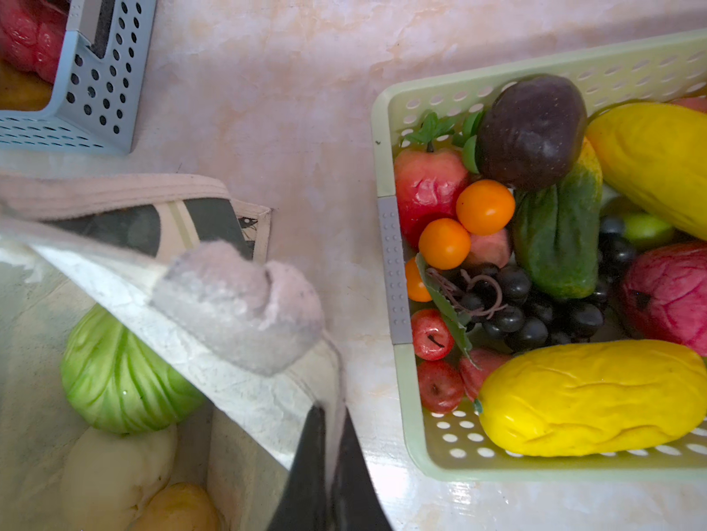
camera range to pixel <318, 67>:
27.4 cm
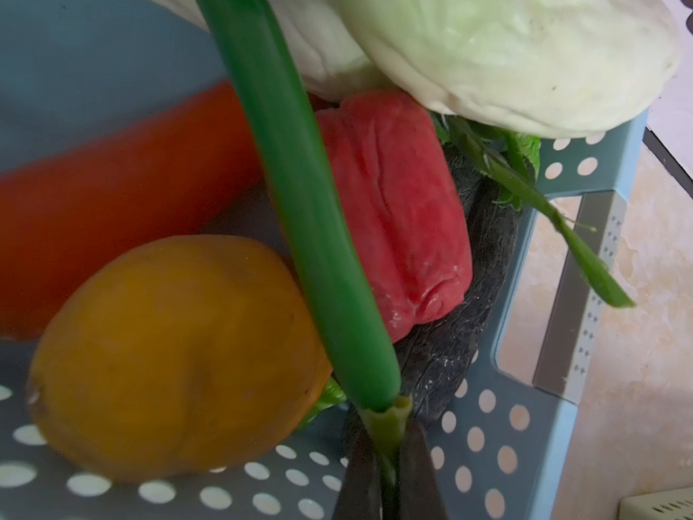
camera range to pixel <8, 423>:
10.1 cm
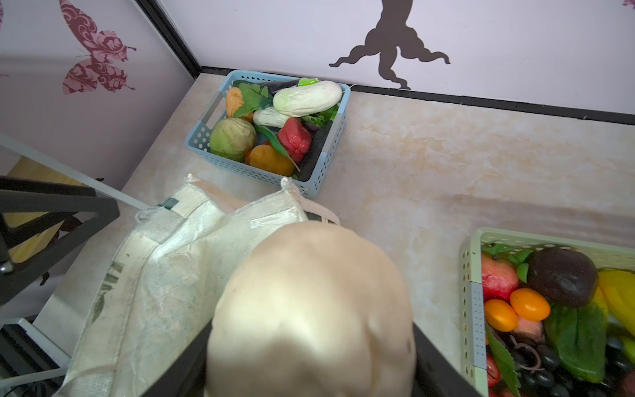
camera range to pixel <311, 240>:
7.7 cm
